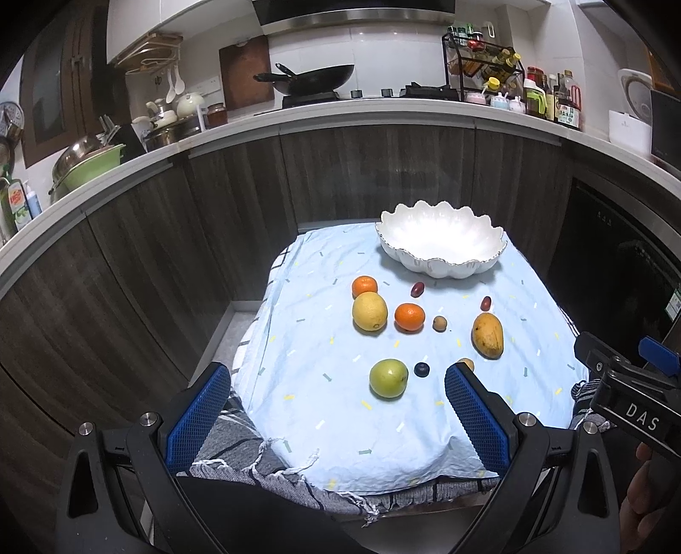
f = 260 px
Measure the grey checked cloth located at (238, 464) to the surface at (307, 325), straight line. No need to be exact. If something is missing from the image, reply absent. Answer: About 26 cm, straight-line.
What distance separates the empty white scalloped bowl from the camera? No need to be exact. If something is missing from the image, reply absent. Answer: It's about 57 cm away.
What is the true 3D distance from the surface at (316, 198) to the surface at (396, 377)? No need to be exact. Answer: I get 66 cm.
Do you see a light blue cloth anywhere? Answer: yes
